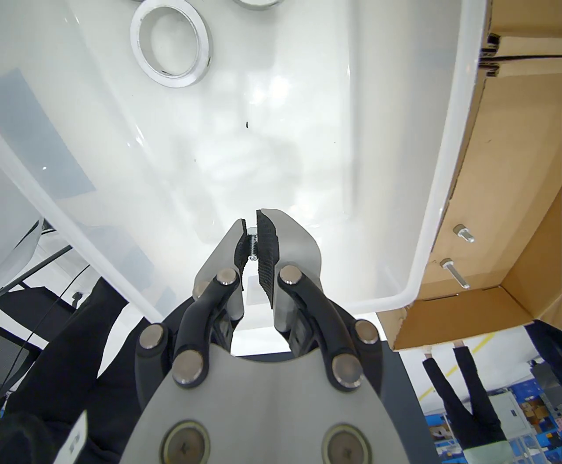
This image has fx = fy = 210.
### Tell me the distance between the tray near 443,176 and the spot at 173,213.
221 mm

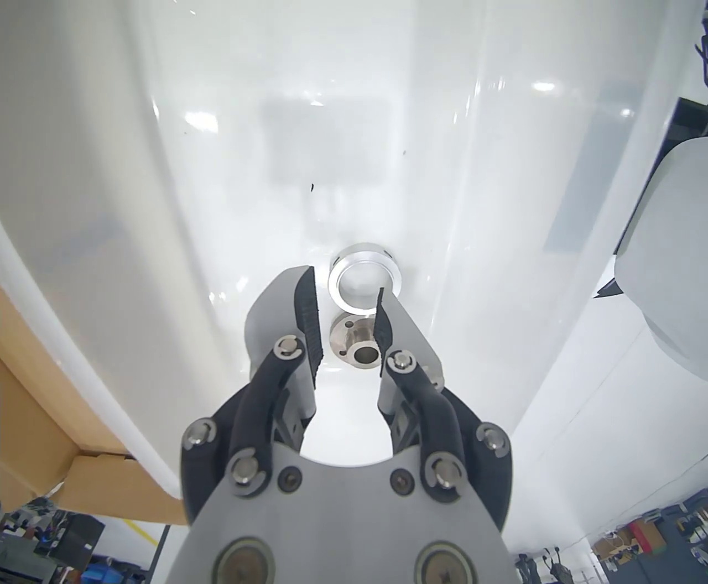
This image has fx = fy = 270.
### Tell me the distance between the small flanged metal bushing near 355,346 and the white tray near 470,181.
131 mm

